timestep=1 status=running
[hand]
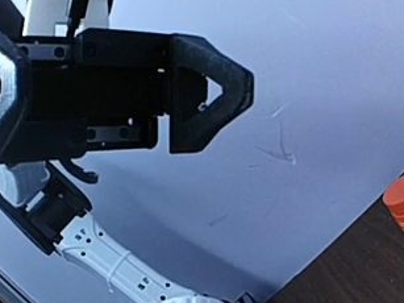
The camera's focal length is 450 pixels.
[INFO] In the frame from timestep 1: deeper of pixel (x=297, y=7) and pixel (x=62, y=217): pixel (x=297, y=7)
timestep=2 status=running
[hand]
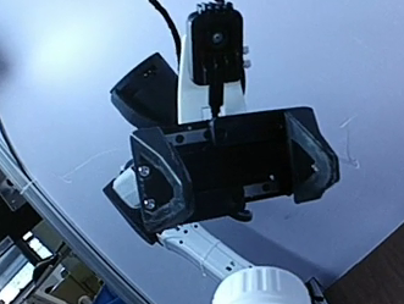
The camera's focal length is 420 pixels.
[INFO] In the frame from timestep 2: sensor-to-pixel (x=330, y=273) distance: 79.0cm
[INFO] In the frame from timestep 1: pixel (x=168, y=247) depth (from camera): 72.9cm
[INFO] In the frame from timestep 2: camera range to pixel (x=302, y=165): 26.7cm
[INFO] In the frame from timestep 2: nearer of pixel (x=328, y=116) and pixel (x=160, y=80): pixel (x=160, y=80)
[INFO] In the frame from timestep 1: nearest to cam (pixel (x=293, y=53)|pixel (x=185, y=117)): pixel (x=185, y=117)
